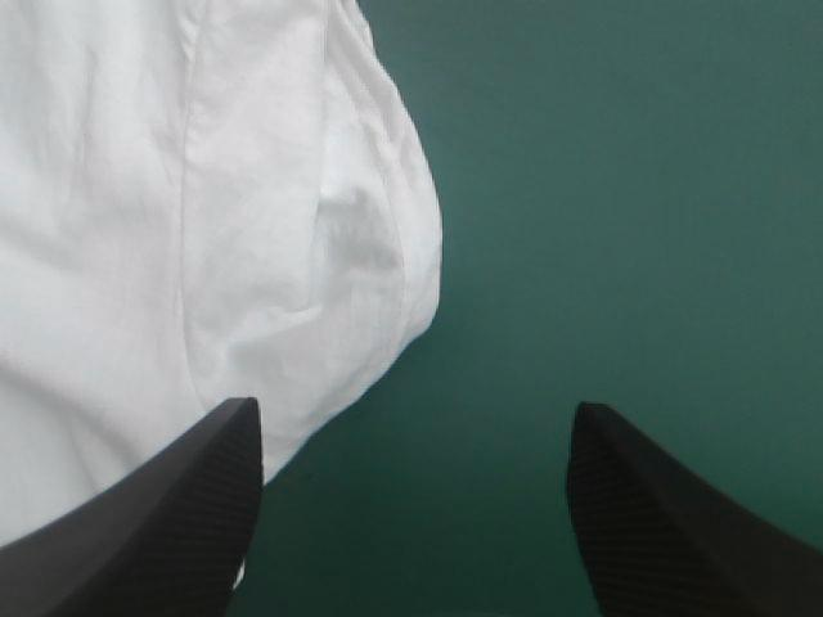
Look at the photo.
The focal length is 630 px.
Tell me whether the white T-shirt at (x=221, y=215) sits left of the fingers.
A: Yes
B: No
A
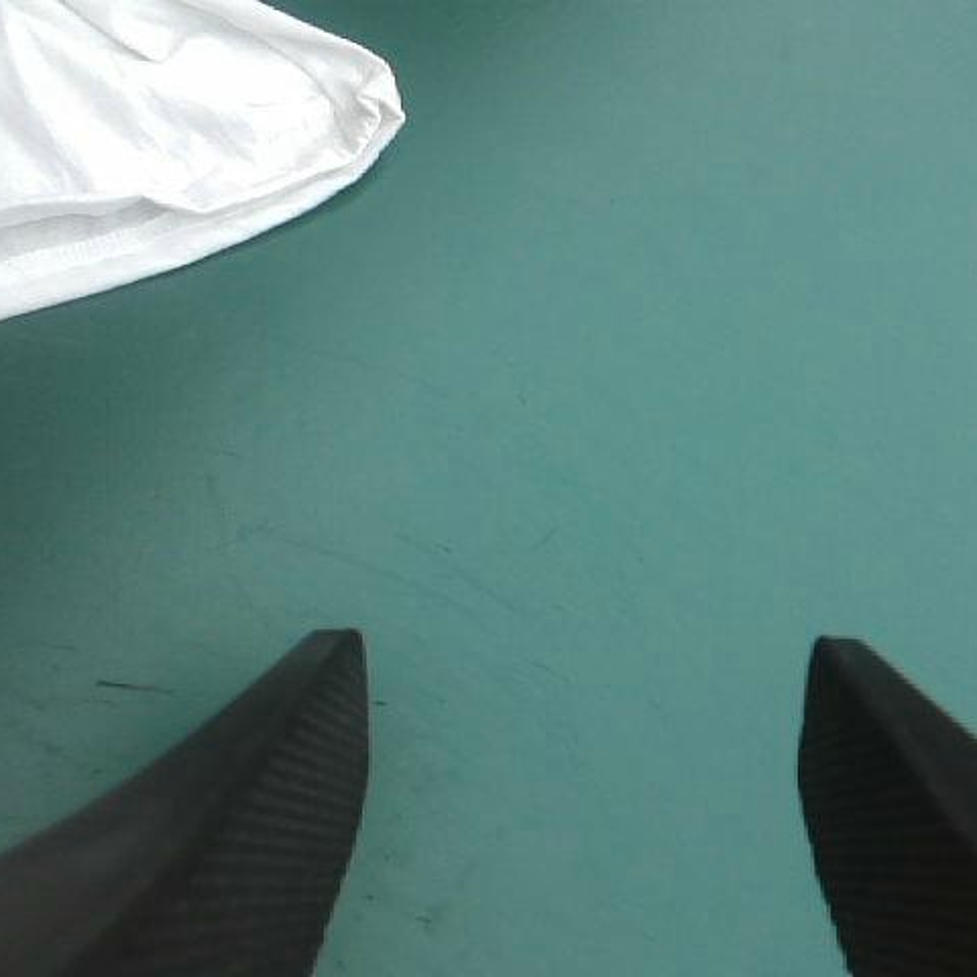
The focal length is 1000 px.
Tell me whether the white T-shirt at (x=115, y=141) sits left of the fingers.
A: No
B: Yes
B
